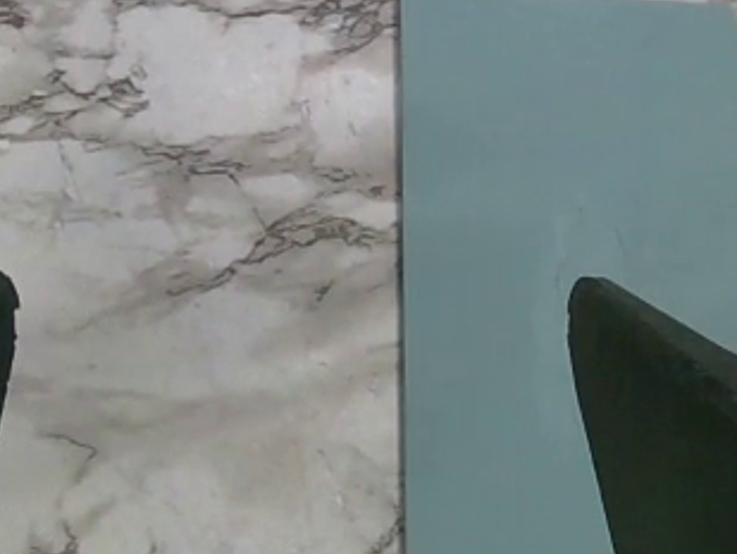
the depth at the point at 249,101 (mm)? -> Roughly 284 millimetres.
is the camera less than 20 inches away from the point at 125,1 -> Yes.
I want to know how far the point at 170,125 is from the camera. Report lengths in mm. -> Roughly 276 millimetres.
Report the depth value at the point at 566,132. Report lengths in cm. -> Roughly 32.1 centimetres.
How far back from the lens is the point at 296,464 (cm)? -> Roughly 30.2 centimetres.
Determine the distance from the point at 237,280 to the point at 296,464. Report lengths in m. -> Roughly 0.062 metres.
